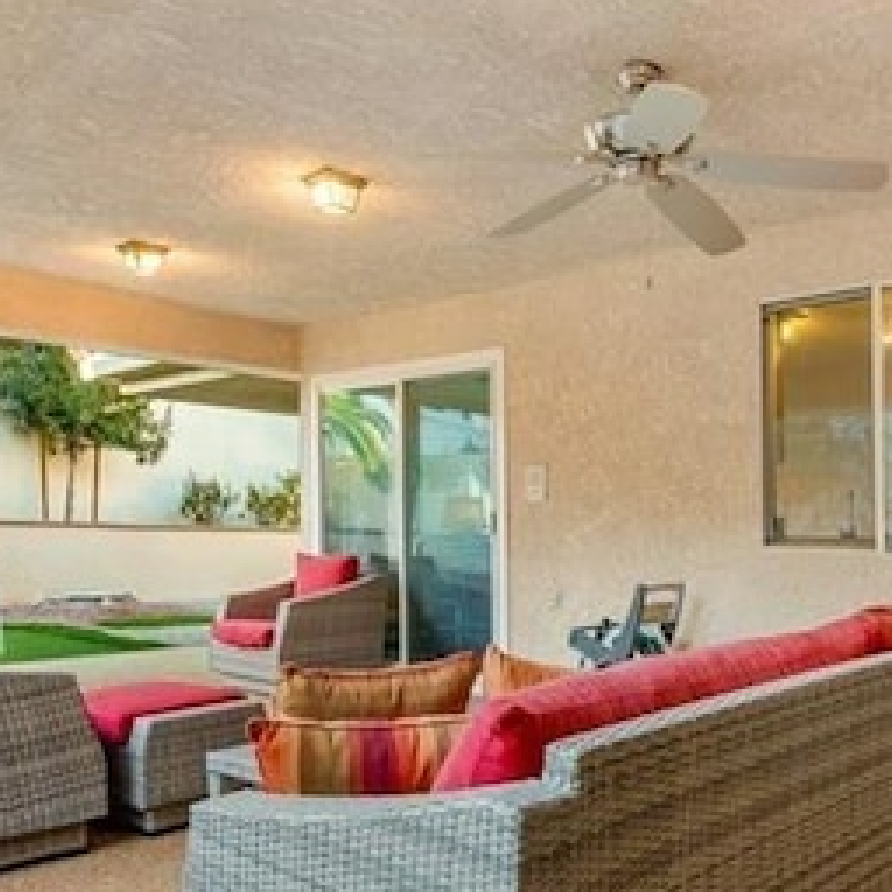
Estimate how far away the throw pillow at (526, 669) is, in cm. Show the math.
Endpoints: (479, 694), (572, 666)
Real span ≈ 19.3 cm
Span in pixels = √((572 - 479)² + (694 - 666)²) = 97 px
Focal length ≈ 950 px
Distance from the camera = focal length · real span / span in pixels = 950 · 19.3 / 97 = 189.0 cm
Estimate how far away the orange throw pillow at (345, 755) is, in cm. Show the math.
Endpoints: (250, 746), (453, 745)
Real span ≈ 36.6 cm
Span in pixels = √((453 - 250)² + (746 - 745)²) = 203 px
Distance from the camera = focal length · real span / span in pixels = 950 · 36.6 / 203 = 171.3 cm
